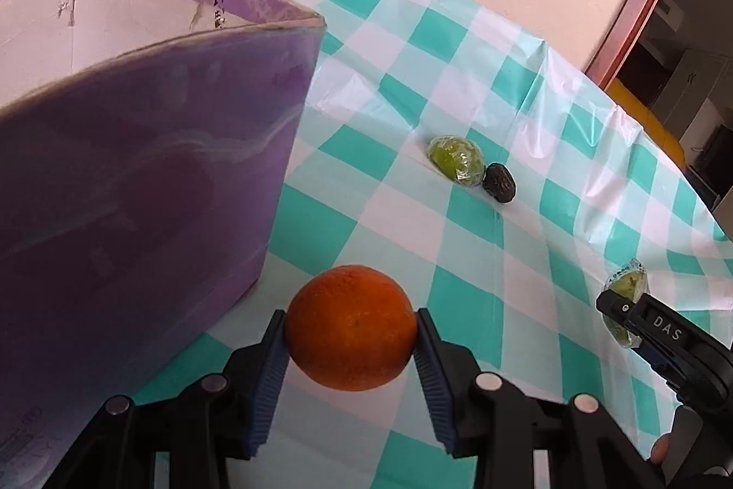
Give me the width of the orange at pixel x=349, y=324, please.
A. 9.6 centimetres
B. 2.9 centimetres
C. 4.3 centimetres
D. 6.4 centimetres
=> C. 4.3 centimetres
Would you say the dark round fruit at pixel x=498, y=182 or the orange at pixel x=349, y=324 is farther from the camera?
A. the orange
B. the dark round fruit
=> B. the dark round fruit
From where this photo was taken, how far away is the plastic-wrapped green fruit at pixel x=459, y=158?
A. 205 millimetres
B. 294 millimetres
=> B. 294 millimetres
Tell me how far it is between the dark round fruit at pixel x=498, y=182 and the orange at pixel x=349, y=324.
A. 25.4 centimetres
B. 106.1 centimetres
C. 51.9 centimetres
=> A. 25.4 centimetres
